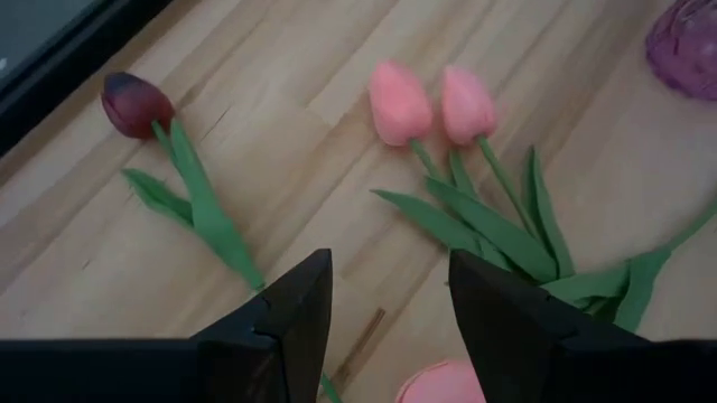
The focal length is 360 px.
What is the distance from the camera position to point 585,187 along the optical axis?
210mm

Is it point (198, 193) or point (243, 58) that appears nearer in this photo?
point (198, 193)

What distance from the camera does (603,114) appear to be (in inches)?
8.77

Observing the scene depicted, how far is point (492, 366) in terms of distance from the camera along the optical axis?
0.261ft

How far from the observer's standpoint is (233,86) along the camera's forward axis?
0.770 feet

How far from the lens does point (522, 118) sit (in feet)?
0.73

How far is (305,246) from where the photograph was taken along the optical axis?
204 millimetres

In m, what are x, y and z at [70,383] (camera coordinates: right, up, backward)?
(-0.029, -0.018, -0.036)

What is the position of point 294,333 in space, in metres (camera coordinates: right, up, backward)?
(-0.012, -0.023, -0.065)

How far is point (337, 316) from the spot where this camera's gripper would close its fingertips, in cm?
9.5

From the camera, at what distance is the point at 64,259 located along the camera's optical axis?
205mm

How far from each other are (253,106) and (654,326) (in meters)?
0.26

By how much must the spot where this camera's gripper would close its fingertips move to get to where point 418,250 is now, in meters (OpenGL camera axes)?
(0.022, -0.006, -0.093)

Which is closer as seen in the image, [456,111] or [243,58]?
[456,111]

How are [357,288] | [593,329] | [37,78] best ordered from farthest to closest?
[37,78]
[357,288]
[593,329]

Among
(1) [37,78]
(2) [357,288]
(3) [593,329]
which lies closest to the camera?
(3) [593,329]

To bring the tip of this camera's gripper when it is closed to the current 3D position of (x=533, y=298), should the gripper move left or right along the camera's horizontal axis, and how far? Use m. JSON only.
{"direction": "right", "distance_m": 0.025}

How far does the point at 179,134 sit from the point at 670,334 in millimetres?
292

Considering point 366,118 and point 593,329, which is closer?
point 593,329

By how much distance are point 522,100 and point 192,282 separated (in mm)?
225

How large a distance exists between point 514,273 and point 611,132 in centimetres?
11.0

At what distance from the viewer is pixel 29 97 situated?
0.22 m

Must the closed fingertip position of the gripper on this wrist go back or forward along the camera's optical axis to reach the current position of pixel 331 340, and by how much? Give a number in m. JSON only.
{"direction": "forward", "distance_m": 0.080}

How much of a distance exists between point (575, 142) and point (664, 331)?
0.11m

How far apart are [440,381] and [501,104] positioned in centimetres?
16.5

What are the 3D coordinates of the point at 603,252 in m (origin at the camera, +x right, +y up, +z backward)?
(0.134, -0.026, -0.199)

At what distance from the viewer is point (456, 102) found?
0.20 meters
